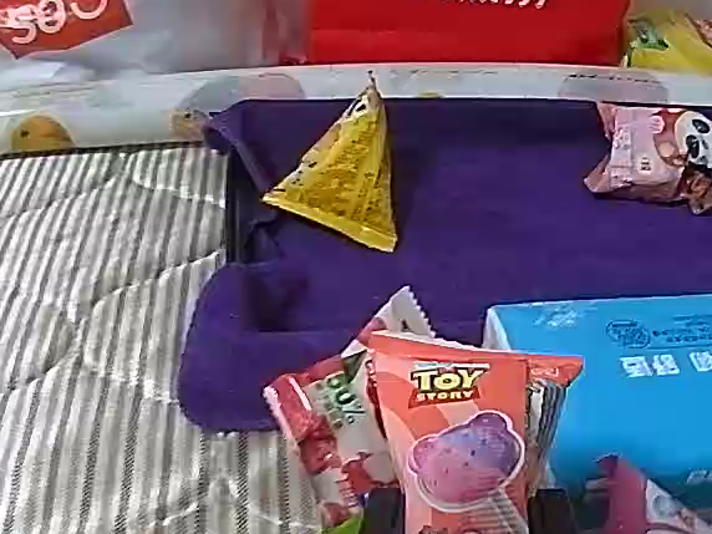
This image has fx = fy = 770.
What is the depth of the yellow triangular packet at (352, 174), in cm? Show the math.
True size ≈ 5.6 cm
Edge pixels: (317, 141), (395, 215)
Apparent size = sqrt((395 - 317)^2 + (215 - 141)^2) = 108 px
Distance = focal length * true size / apparent size = 770 * 5.6 / 108 = 39.9 cm
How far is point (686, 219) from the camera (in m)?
0.445
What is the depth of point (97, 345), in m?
0.323
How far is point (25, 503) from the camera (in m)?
0.255
